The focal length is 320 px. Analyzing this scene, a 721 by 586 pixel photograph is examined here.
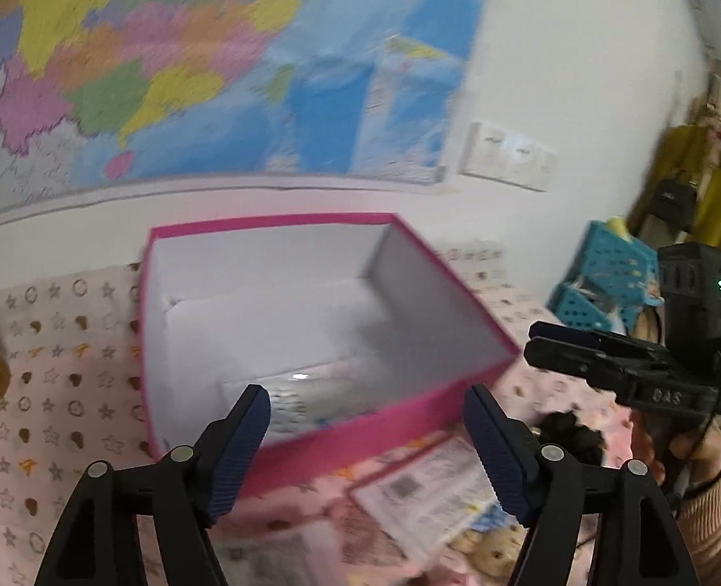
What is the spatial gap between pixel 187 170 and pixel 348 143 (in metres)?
0.186

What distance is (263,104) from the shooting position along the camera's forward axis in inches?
11.06

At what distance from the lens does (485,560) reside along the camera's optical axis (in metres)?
0.174

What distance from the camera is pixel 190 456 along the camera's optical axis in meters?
0.069

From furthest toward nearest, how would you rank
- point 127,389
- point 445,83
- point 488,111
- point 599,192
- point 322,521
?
point 599,192 → point 488,111 → point 445,83 → point 127,389 → point 322,521

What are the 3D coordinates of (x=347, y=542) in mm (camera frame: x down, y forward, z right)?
(176, 177, -10)

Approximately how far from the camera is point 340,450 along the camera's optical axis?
0.658 feet

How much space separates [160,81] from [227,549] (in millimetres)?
392

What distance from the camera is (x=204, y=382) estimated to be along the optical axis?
27.2cm

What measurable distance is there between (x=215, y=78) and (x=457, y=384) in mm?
350

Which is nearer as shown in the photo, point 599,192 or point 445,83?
point 445,83

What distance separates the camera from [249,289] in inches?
14.79

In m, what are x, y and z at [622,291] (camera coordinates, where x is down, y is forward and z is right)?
(-0.012, 0.667, 0.718)

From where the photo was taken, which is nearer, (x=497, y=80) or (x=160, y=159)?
(x=160, y=159)

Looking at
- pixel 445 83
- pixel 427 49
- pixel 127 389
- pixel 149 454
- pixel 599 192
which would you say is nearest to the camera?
pixel 149 454

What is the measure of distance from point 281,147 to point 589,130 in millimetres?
640

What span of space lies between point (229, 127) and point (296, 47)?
0.109 metres

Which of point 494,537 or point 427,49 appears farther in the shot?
point 427,49

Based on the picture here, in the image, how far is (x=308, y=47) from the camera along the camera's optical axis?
25.8 centimetres

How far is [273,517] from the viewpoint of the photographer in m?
0.196

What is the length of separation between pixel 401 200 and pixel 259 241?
209mm

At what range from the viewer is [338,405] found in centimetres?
28.0

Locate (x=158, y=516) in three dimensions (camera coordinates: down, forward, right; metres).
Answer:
(0.048, 0.047, -0.044)
